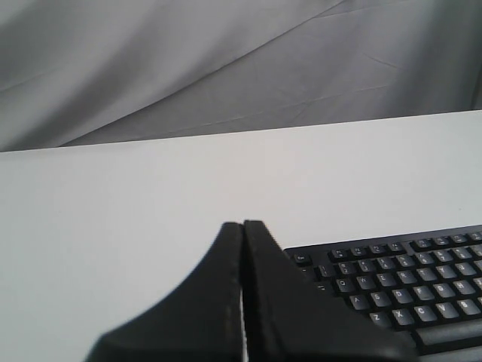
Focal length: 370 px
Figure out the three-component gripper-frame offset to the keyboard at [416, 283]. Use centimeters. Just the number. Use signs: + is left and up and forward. -15.1, -13.9, 16.7
